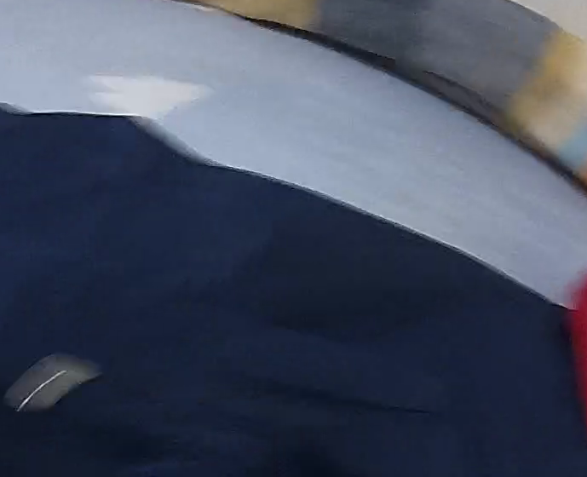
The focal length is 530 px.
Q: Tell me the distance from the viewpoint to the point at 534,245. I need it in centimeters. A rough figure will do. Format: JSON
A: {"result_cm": 32}
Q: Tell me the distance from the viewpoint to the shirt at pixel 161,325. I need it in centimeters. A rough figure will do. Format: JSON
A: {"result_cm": 15}
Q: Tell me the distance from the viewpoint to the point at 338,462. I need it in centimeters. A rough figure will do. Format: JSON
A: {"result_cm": 13}
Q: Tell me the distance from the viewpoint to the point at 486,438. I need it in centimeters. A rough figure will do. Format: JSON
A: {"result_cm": 16}
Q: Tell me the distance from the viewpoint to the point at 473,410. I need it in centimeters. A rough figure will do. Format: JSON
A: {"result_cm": 17}
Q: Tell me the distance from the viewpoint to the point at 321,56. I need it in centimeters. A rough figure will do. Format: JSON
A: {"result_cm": 50}
